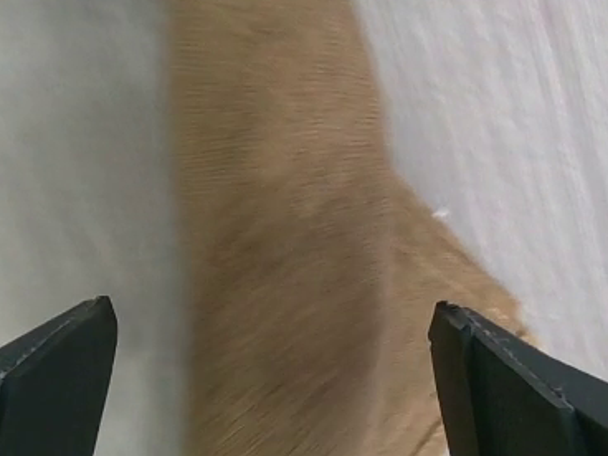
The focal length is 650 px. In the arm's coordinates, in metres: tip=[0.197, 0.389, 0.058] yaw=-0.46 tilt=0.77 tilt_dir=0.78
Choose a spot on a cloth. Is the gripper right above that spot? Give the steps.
Cloth: at (323, 266)
Where the gripper would land: (238, 289)
Error right in the picture ≈ 0.025 m
Error up in the picture ≈ 0.007 m
Picture right, in the arm's axes = (cos(yaw), sin(yaw)) = (cos(-0.46), sin(-0.46)) = (0.896, -0.444)
Picture up, in the arm's axes = (-sin(yaw), cos(yaw)) = (0.444, 0.896)
Move = error right * picture right + error up * picture up = 0.025 * (0.896, -0.444) + 0.007 * (0.444, 0.896) = (0.026, -0.005) m
Goal = tip + move = (0.197, 0.389) + (0.026, -0.005) = (0.223, 0.384) m
Length of the move = sqrt(0.026^2 + (-0.005)^2) = 0.026 m
Lined up (within 0.02 m)? 0.026 >= 0.02, so no
